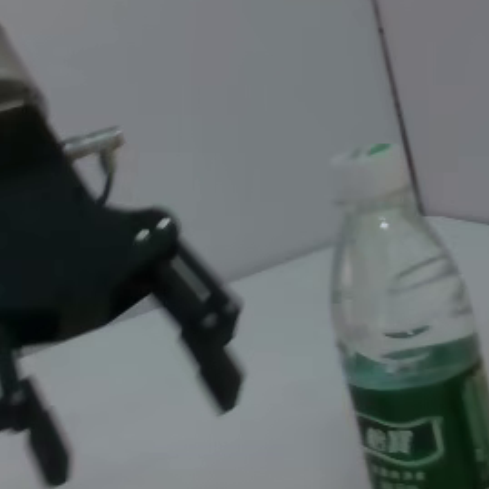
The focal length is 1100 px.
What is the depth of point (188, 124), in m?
0.973
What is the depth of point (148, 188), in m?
0.969
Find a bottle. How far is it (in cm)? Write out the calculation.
Position in the image: (415, 364)
Opposite edges: (342, 370), (478, 340)
Size in the image = √((478 − 342)² + (370 − 340)²) = 139 px
Physical size ≈ 5.9 cm
Depth = focal length × physical size ÷ size in the image = 1100 × 5.9 ÷ 139 = 46.7 cm
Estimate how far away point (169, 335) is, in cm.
88.5
